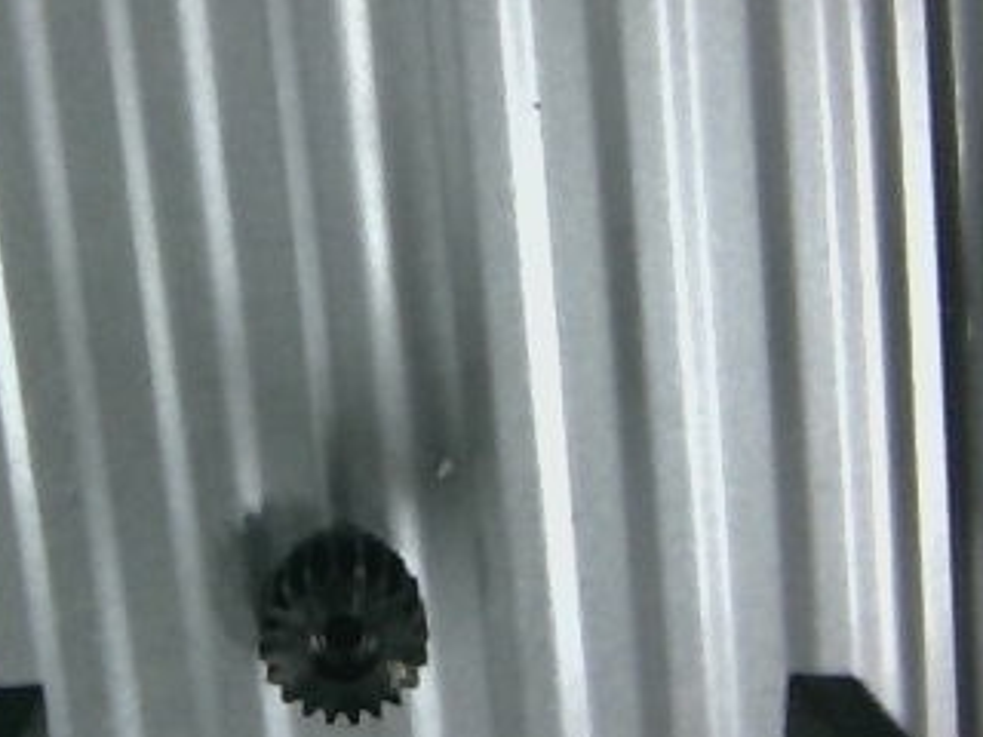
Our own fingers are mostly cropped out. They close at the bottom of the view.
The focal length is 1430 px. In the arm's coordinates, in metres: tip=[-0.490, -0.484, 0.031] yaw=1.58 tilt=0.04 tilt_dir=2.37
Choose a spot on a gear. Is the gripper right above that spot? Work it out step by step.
Gear: at (342, 618)
Spot straight below the gripper: (394, 666)
Error right in the image ≈ -0.007 m
Error up in the image ≈ 0.006 m
Image right, in the arm's axes = (cos(yaw), sin(yaw)) = (cos(1.58), sin(1.58)) = (-0.009, 1.000)
Image up, in the arm's axes = (-sin(yaw), cos(yaw)) = (-1.000, -0.009)
Move = error right * image right + error up * image up = -0.007 * (-0.009, 1.000) + 0.006 * (-1.000, -0.009) = (-0.006, -0.007) m
Goal = tip + move = (-0.490, -0.484) + (-0.006, -0.007) = (-0.496, -0.491) m
Length of the move = sqrt((-0.006)^2 + (-0.007)^2) = 0.009 m
Lined up (within 0.02 m)? 0.009 < 0.02, so yes
